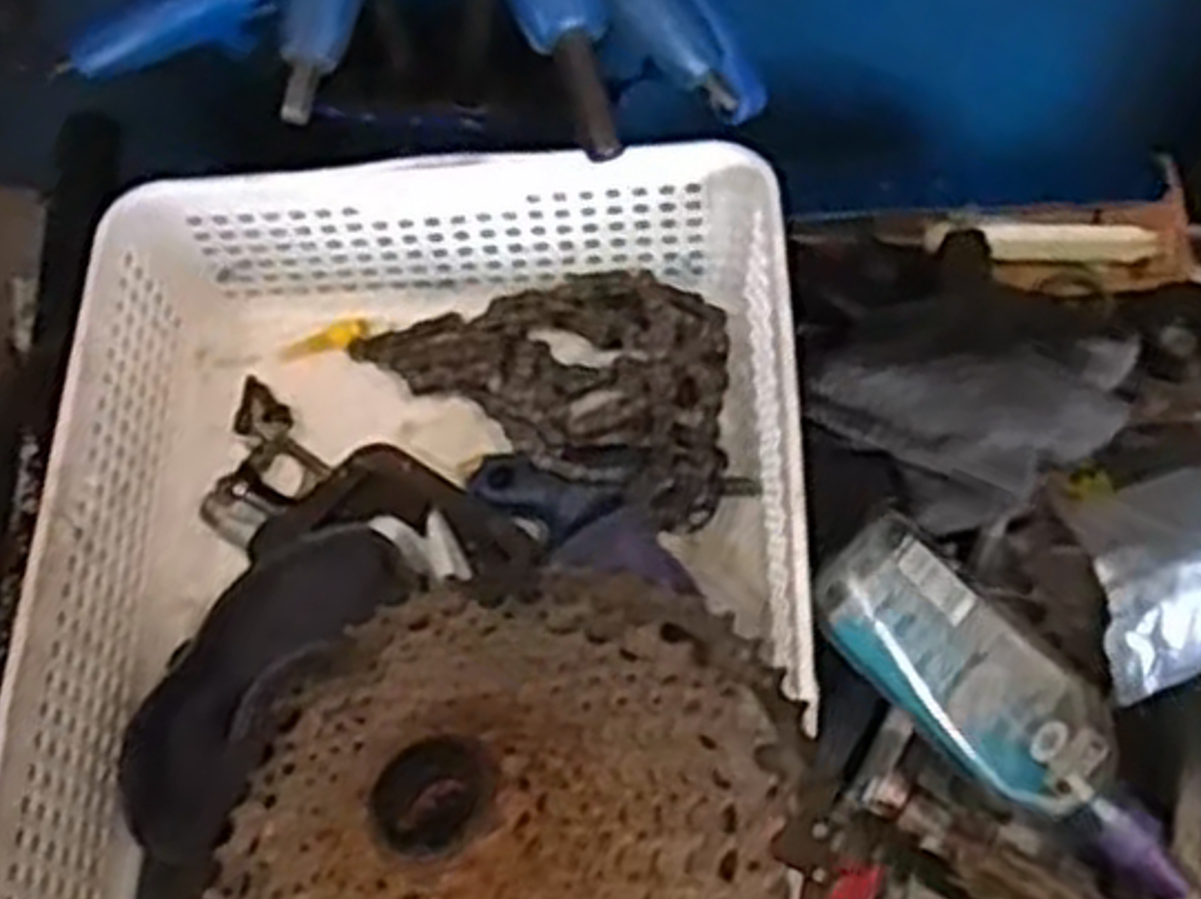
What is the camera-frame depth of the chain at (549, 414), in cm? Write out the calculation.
Edges: (360, 340), (719, 505)
Real size parallel to the image plane ≈ 15.0 cm
Apparent size = √((719 − 360)² + (505 − 340)²) = 395 px
Focal length ≈ 1560 px
Depth = focal length × real size / apparent size = 1560 × 15.0 / 395 = 59.2 cm
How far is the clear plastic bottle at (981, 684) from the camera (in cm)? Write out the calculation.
Edges: (828, 563), (1190, 885)
Real size parallel to the image plane ≈ 18.0 cm
Apparent size = √((1190 − 828)² + (885 − 563)²) = 484 px
Depth = focal length × real size / apparent size = 1560 × 18.0 / 484 = 58.0 cm
